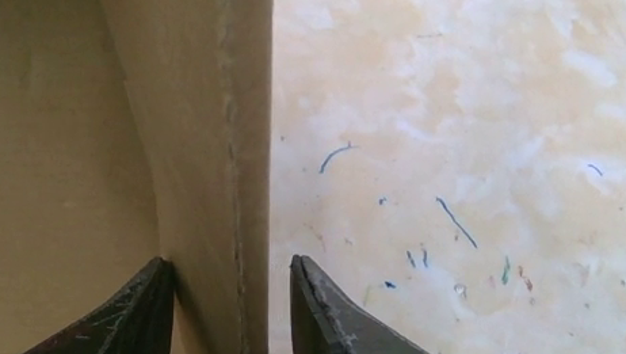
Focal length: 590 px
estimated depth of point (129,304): 105 millimeters
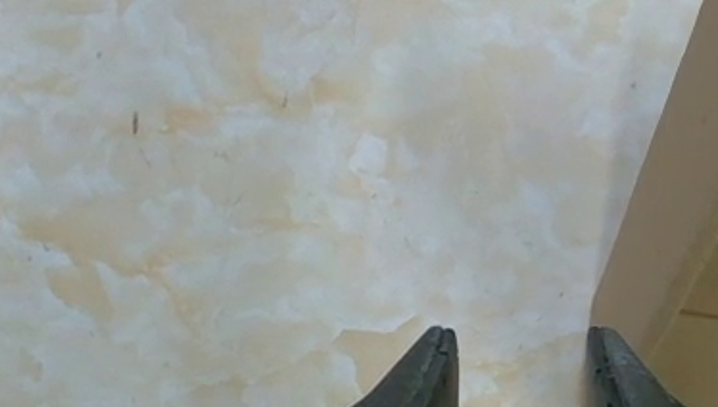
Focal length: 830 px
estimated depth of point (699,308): 276 millimeters
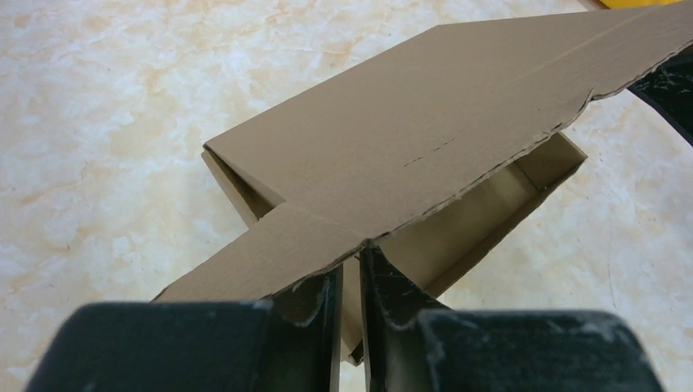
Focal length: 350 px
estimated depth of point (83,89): 347 millimeters
